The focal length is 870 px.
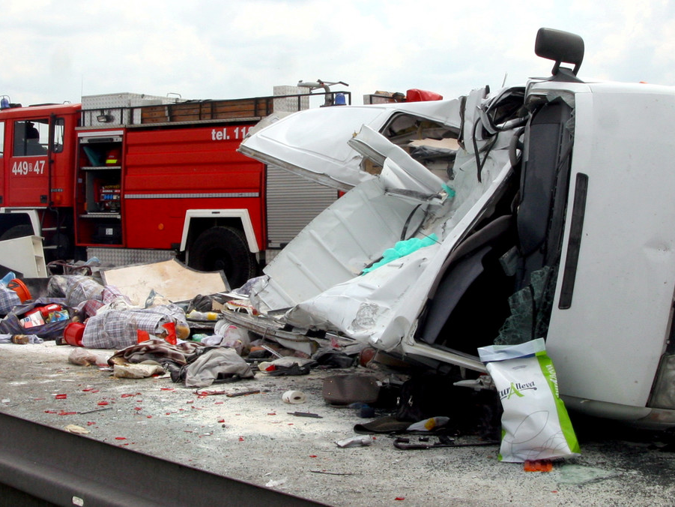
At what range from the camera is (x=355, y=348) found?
5460 millimetres

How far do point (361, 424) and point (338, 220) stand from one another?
2.02 metres

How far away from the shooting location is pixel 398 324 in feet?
15.2

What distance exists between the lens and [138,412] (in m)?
5.50

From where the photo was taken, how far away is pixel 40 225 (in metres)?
13.0

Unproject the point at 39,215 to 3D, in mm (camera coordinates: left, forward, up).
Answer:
(4519, 13106, 574)

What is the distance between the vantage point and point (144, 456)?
105 inches

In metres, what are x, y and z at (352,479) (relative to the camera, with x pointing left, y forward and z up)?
(-0.07, 4.08, -1.06)

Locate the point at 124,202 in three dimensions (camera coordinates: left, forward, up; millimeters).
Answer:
(3049, 12414, 736)

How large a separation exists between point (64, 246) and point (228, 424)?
889 cm

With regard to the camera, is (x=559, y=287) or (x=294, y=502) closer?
(x=294, y=502)

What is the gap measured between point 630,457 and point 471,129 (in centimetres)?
242

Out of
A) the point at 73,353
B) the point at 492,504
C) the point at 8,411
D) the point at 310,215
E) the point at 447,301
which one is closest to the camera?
the point at 492,504

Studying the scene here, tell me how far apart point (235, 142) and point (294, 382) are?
5.46m

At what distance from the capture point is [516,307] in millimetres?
4479

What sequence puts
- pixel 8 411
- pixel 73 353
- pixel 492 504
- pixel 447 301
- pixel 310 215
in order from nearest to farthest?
pixel 492 504 → pixel 447 301 → pixel 8 411 → pixel 73 353 → pixel 310 215

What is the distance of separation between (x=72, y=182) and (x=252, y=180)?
322 centimetres

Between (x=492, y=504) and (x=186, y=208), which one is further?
(x=186, y=208)

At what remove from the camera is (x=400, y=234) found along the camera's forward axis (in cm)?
635

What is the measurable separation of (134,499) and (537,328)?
8.14 feet

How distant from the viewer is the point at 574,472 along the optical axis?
418 centimetres

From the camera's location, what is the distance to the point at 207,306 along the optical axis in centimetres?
1001

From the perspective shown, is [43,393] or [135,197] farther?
[135,197]
